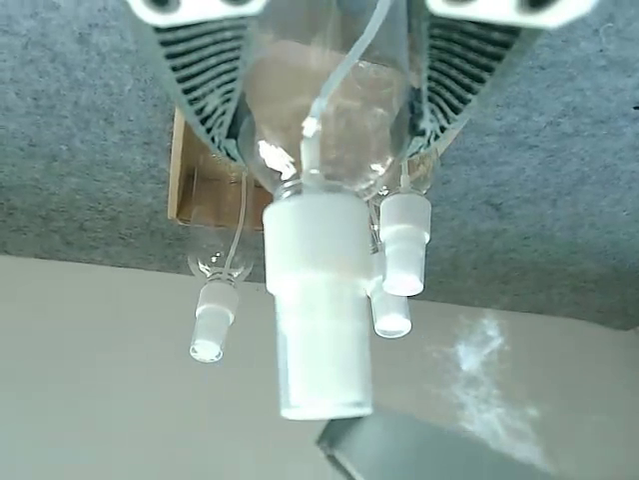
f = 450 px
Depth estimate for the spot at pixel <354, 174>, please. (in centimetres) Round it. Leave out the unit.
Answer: 11
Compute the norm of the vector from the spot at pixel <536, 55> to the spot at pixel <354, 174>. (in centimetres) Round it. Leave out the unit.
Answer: 22
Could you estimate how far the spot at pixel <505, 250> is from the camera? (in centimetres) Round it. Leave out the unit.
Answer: 46
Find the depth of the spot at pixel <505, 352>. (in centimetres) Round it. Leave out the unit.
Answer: 56
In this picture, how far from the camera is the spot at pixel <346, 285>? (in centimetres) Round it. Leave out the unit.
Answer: 10
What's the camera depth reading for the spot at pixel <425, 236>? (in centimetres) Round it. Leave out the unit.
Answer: 19
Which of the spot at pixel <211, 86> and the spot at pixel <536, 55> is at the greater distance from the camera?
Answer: spot at pixel <536, 55>
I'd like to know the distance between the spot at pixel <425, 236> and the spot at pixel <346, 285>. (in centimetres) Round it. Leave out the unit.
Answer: 11
